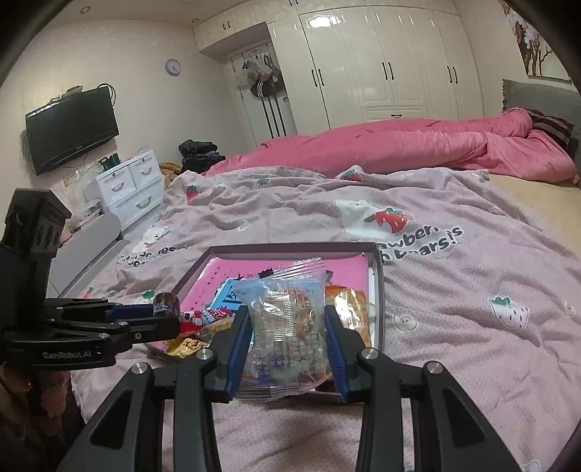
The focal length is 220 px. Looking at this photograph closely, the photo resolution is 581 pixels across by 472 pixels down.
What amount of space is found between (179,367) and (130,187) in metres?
1.590

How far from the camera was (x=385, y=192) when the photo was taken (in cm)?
43.3

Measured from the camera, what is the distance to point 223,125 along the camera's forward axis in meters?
2.594

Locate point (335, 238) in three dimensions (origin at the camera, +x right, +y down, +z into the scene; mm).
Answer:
(83, -27, 381)

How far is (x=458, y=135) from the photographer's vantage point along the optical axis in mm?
566

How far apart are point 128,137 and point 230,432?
2.106m

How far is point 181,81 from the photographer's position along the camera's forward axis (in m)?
1.750

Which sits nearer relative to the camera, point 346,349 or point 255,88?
point 346,349

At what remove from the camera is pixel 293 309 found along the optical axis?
4.31 inches

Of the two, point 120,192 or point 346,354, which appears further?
point 120,192

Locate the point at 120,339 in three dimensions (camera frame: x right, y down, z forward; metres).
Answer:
(-0.105, 0.053, 0.103)

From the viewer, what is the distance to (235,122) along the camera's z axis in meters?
2.842

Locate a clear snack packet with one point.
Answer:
(287,327)

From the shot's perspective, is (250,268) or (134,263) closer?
(250,268)

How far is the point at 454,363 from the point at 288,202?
0.449 m

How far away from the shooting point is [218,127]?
250.6 centimetres

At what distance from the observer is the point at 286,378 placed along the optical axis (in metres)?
0.102

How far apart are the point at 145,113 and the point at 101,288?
1.944 metres
